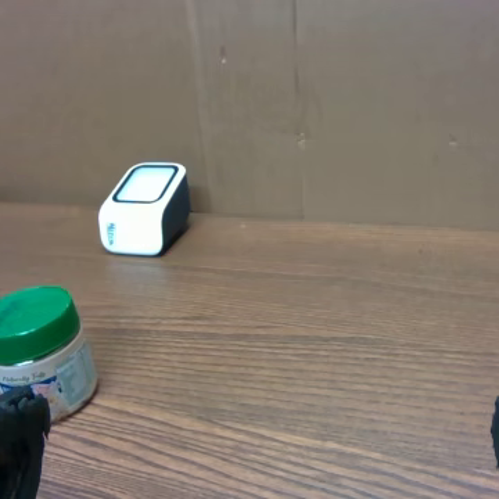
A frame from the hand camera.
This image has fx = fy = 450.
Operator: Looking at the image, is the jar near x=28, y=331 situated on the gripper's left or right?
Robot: Left, judging by the image.
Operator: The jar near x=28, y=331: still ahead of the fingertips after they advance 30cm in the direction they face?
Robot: nope
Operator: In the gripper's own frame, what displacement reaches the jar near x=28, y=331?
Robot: Go 16.8cm to the left, 10.4cm down and 17.5cm forward.
